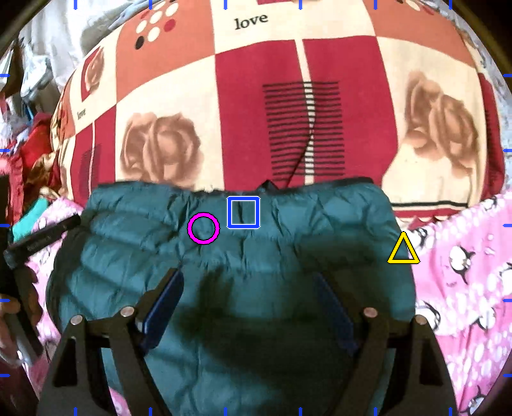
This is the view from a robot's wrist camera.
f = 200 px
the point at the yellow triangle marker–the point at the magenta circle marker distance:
19.7 cm.
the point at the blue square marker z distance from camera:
20.1 cm.
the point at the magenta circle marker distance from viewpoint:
19.4 cm.
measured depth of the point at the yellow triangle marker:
13.7 cm.
